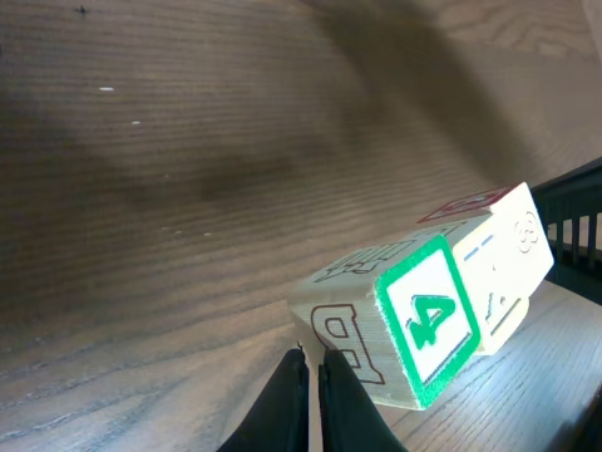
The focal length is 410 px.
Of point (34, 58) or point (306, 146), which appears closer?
point (34, 58)

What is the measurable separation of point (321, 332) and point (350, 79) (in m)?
0.215

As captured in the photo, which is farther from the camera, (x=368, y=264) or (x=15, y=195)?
(x=15, y=195)

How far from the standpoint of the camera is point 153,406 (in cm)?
16.2

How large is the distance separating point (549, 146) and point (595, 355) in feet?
0.792

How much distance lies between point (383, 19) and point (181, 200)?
227 millimetres

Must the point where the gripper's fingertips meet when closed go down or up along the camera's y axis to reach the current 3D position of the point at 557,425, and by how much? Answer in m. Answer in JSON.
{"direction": "down", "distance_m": 0.144}

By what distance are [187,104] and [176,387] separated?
12.8cm

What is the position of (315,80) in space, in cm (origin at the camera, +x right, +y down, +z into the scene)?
(0.9, -9.0, 25.3)

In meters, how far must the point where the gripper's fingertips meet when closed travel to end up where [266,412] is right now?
0.032

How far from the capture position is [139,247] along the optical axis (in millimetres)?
171

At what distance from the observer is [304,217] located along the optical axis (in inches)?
8.94

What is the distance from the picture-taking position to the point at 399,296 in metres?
0.089

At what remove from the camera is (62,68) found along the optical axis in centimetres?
16.7

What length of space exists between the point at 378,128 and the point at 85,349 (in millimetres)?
218

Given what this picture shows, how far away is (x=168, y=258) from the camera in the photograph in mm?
177

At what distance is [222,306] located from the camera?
0.188m

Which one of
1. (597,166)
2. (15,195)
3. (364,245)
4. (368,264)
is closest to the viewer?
(368,264)

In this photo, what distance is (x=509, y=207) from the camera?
0.125m

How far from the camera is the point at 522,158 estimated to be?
416mm

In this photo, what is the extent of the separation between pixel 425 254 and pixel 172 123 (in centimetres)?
14.1

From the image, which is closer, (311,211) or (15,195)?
(15,195)

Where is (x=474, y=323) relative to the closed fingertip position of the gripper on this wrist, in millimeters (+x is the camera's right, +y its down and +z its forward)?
(42, -9, 7)

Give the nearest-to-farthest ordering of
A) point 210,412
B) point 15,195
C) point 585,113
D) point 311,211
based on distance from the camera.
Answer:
point 15,195 < point 210,412 < point 311,211 < point 585,113

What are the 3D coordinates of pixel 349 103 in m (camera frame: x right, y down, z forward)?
(0.032, -0.081, 0.269)

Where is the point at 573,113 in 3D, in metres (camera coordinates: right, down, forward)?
(0.378, -0.156, 0.546)

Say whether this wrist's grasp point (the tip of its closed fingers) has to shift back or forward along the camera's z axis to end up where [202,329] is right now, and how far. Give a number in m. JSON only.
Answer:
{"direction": "forward", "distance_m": 0.085}
